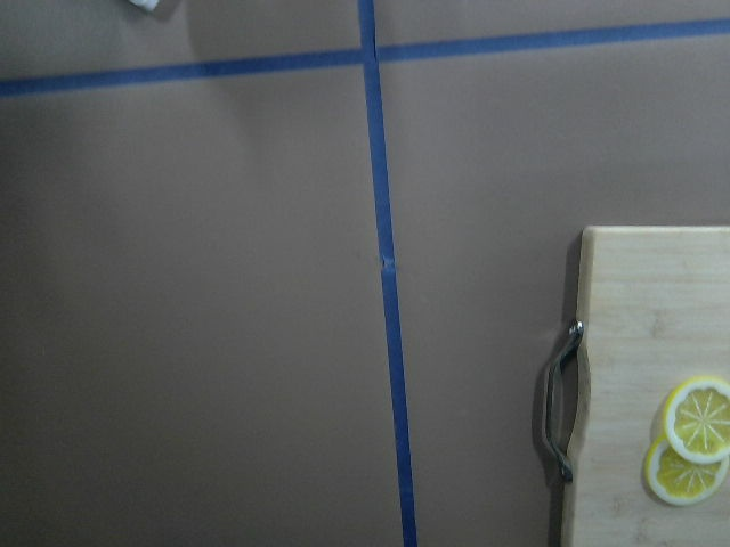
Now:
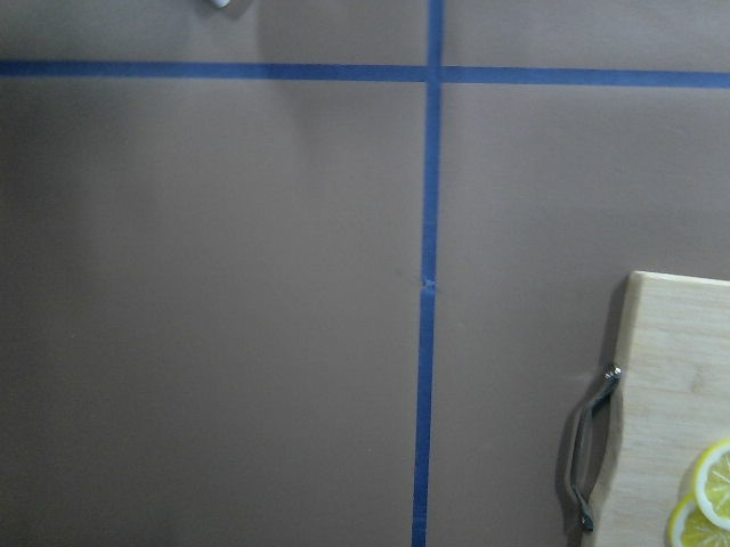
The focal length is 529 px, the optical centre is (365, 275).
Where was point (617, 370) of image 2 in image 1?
[579, 325]
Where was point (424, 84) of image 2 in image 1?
[362, 67]
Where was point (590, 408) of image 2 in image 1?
[557, 364]
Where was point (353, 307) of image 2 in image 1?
[318, 293]
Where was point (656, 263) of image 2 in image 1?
[606, 218]
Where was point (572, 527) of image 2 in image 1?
[553, 479]
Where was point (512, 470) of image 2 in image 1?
[491, 432]
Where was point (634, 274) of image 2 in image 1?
[587, 230]
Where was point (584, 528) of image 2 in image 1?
[564, 478]
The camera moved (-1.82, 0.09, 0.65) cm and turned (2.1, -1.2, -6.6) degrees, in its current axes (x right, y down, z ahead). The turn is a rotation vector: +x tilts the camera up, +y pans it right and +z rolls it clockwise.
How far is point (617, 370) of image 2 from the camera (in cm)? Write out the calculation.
In image 1: (579, 325)
Lens distortion: small
Corrected for the turn = (579, 325) rotated by (-2.1, 1.2, 6.6) degrees = (585, 370)
Parallax in x = 585 - 617 = -32 px
Pixels from centre = 585 - 365 = 220 px
Depth = (focal length · move right - pixels from centre · move ahead) / parallax = (529 · (-1.82) - 220 · 0.65) / (-32) = (-962.78 - 143) / (-32) = -1105.78 / (-32) = 34.6 cm
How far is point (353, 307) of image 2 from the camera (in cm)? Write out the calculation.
In image 1: (318, 293)
Lens distortion: small
Corrected for the turn = (318, 293) rotated by (-2.1, 1.2, 6.6) degrees = (326, 307)
Parallax in x = 326 - 353 = -27 px
Pixels from centre = 326 - 365 = -39 px
Depth = (focal length · move right - pixels from centre · move ahead) / parallax = (529 · (-1.82) - (-39) · 0.65) / (-27) = (-962.78 - (-25.35)) / (-27) = -937.43 / (-27) = 34.7 cm
